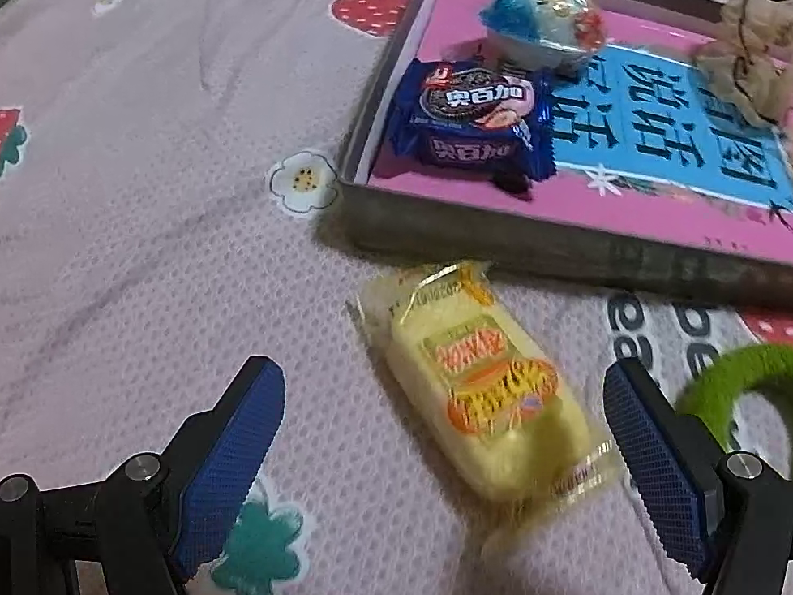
distance from camera to the blue packet located at 458,114: 21.0cm
depth at the yellow snack packet located at 499,408: 13.8cm
the blue packet located at 458,114 grip opening: 7.2cm
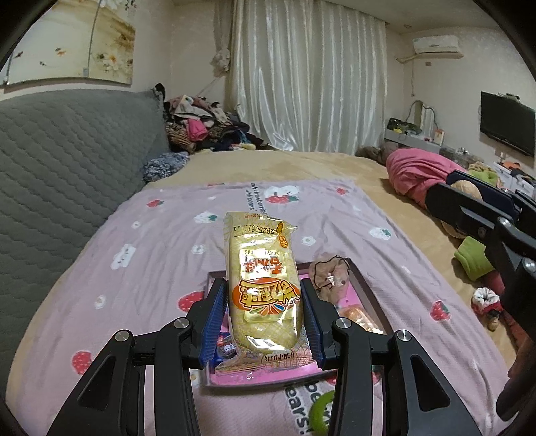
distance from camera to the yellow cake packet located at 265,294: 10.3cm
the yellow cake packet located at 265,294 grip opening: 3.9cm
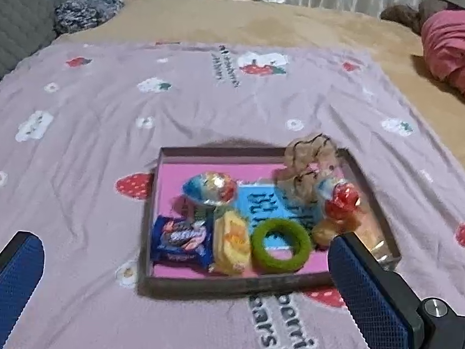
distance from camera to the blue snack pack located at 177,240: 38.6cm
the blue snack pack located at 177,240 grip opening: 7.1cm
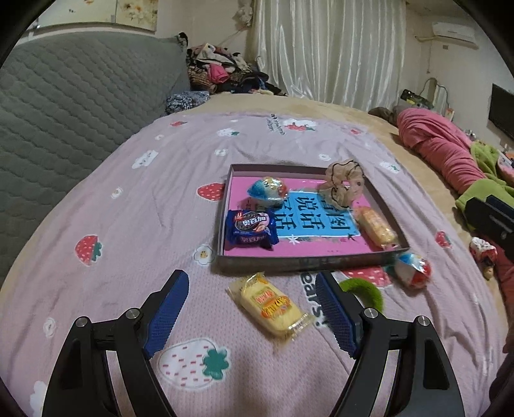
distance from camera to the pink bedspread located at 140,219: 30.7cm
